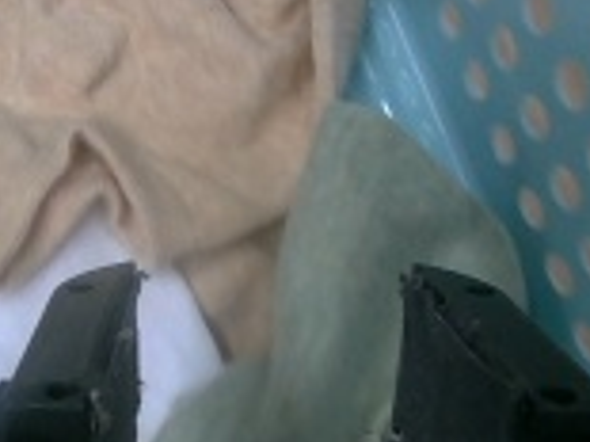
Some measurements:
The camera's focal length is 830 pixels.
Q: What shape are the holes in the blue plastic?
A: Round or oval
Q: distance the tan sock seen at <89, 85> and the grey-green sock seen at <333, 356>
In cm, please. Reply in plain English.
A: ~8.3 centimeters
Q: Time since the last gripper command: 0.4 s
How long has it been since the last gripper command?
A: It has been 0.4 s since the last gripper command.
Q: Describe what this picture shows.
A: A gripper with two dark fingers is over tan, grey-green and white fabric beside a blue plastic wall with holes in it.
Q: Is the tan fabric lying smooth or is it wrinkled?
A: The tan fabric is wrinkled and bunched into folds.
